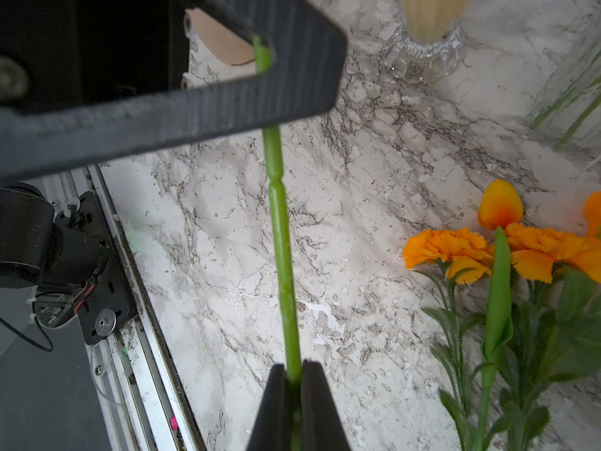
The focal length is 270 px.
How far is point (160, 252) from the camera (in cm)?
35.7
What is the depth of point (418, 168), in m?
0.303
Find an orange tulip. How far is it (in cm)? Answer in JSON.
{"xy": [499, 211], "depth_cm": 24.2}
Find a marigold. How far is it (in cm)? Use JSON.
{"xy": [459, 247], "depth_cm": 23.0}
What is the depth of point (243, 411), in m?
0.279
